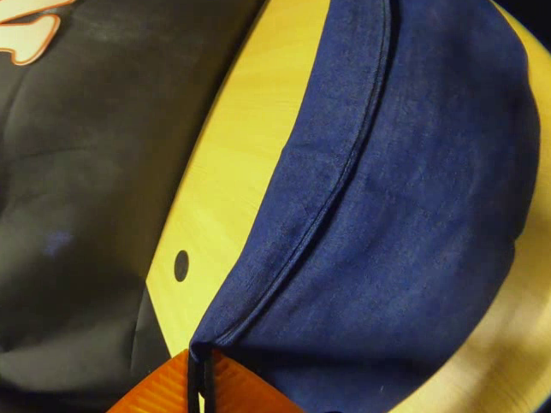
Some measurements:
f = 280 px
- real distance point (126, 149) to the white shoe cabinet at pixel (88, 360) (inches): not in frame
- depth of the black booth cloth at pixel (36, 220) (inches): 13
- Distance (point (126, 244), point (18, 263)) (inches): 9
